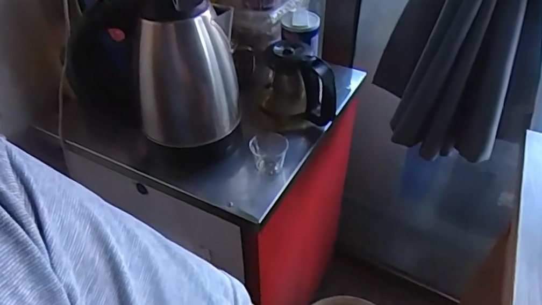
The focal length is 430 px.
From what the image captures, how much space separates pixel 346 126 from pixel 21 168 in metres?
1.039

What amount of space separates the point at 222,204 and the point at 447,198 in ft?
3.065

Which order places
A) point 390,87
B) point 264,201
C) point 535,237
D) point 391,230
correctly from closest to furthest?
point 535,237 < point 264,201 < point 390,87 < point 391,230

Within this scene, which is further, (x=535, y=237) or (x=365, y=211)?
(x=365, y=211)

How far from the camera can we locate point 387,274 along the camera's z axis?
1257 millimetres

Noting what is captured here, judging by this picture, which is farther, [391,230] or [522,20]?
[391,230]

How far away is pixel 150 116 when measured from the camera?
594 mm

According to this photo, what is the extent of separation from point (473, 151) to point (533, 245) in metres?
0.230

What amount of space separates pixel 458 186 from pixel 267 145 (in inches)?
33.21

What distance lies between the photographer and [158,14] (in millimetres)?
517

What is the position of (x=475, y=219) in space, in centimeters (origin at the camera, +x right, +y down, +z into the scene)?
(61.5, 20.3, 129.5)

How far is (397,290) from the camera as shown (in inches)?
50.35

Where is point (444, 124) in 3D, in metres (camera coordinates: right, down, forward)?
(0.277, -0.044, 0.685)

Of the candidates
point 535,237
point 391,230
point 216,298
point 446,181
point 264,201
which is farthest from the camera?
point 391,230

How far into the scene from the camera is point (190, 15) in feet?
1.702

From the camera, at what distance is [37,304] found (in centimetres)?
21.8

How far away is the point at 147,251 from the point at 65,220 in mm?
59

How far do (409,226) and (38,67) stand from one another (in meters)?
1.131

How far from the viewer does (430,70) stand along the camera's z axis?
2.201ft

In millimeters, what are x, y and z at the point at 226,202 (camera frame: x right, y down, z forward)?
(-61, 69, 587)

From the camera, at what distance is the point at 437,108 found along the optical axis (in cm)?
68.3

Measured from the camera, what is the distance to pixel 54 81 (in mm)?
691

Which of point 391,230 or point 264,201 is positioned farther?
point 391,230
